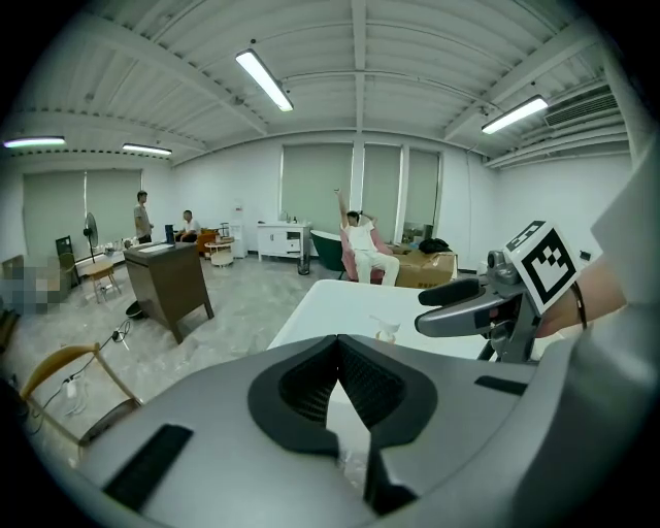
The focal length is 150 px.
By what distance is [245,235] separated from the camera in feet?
11.029

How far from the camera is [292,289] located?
6.770ft

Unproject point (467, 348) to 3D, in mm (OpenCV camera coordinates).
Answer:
(574, 362, 483)

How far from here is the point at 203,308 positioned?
4.645ft

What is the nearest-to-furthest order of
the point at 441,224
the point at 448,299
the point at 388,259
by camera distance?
1. the point at 448,299
2. the point at 388,259
3. the point at 441,224

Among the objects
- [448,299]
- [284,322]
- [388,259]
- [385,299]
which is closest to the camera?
[448,299]

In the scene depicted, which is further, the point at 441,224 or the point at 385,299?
the point at 441,224

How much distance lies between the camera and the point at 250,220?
3.280m

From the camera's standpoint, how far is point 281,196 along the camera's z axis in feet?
10.267

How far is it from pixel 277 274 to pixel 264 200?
5.901 ft

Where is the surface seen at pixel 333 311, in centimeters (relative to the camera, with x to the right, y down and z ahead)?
(1.1, 26.9, 82.2)

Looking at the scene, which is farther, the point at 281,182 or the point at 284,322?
the point at 281,182

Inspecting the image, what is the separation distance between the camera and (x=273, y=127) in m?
2.461

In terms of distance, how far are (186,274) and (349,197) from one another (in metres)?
2.939

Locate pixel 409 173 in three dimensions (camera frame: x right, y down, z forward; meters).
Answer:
(1.599, -1.819, 2.734)

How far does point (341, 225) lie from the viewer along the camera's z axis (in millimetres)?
2162

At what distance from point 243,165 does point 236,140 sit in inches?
23.82

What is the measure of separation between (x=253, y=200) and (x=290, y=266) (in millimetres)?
1796

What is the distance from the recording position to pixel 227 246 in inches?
120.21

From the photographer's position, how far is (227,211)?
327.6cm

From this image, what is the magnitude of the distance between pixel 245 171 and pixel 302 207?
1.620 meters

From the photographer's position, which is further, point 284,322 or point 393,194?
point 393,194

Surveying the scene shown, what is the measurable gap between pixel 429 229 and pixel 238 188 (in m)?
4.385
